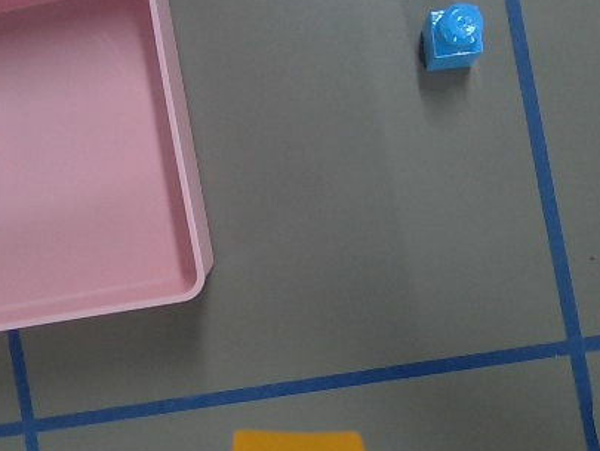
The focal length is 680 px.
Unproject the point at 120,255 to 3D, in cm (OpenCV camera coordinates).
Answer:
(-13.1, 2.2, 49.2)

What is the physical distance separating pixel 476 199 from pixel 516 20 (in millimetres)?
129

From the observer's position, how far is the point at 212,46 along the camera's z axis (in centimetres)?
49.3

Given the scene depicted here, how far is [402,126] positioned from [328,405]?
203 mm

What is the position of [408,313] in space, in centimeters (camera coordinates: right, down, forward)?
(7.5, 6.1, 48.8)

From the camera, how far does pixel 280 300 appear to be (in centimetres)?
49.0

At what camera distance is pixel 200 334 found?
49.1 cm

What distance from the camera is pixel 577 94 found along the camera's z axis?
1.594ft

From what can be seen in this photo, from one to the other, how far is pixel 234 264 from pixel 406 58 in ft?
0.626

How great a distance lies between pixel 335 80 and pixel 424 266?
0.476 ft

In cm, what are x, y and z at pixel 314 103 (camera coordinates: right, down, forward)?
(1.0, -8.8, 49.1)

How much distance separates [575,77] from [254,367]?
0.301m

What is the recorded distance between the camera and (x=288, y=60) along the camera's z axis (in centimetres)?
49.2

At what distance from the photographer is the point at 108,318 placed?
0.493m

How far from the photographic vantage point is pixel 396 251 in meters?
0.488

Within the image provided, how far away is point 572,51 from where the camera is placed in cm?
48.7

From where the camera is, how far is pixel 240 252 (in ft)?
1.611

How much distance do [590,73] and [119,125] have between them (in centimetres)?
33.4
